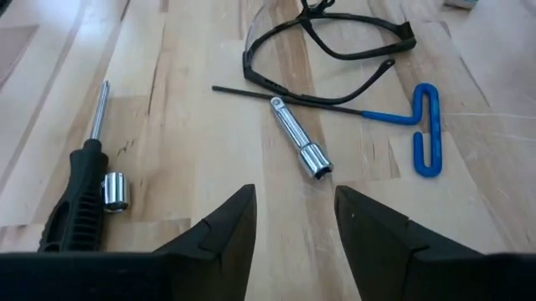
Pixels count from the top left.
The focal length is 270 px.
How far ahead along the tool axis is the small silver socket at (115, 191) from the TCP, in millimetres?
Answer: 49 mm from the fingertips.
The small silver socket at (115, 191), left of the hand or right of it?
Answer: I'm going with left.
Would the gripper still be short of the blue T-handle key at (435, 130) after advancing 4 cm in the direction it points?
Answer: Yes
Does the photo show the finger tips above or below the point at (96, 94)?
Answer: The finger tips appear below the point at (96, 94) in the photo.
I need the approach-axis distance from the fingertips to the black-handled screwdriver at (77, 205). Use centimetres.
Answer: Approx. 3.5 cm.
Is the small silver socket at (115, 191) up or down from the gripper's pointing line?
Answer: For pointing at the small silver socket at (115, 191), the required vertical shift in the gripper's frame is down.
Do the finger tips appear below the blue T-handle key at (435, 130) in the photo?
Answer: Yes.
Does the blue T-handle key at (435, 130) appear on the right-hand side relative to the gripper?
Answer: Yes
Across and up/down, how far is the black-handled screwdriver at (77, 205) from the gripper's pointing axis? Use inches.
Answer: Move 4.7 in to the left and 1.0 in down.
